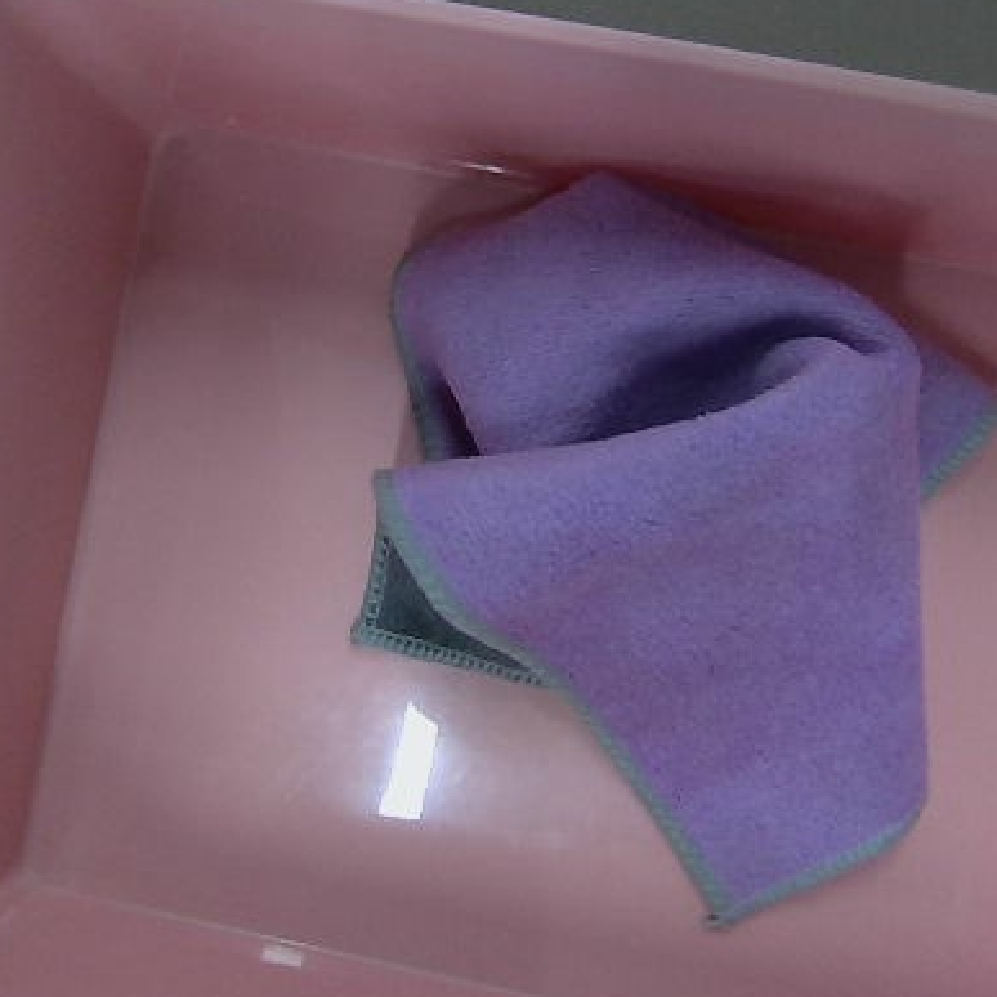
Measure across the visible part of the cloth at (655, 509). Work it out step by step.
Real size ≈ 16.8 cm
Edges: (391, 312), (923, 710)
Size in pixels = √((923 - 391)² + (710 - 312)²) = 664 px
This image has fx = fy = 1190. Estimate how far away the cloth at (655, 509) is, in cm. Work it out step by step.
Distance = focal length · real size / size in pixels = 1190 · 16.8 / 664 = 30.1 cm
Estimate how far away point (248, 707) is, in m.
0.335
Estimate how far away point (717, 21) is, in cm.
32.8
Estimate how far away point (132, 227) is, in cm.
33.5
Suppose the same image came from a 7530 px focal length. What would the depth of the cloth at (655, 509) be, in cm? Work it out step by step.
Distance = focal length · real size / size in pixels = 7530 · 16.8 / 664 = 190.5 cm
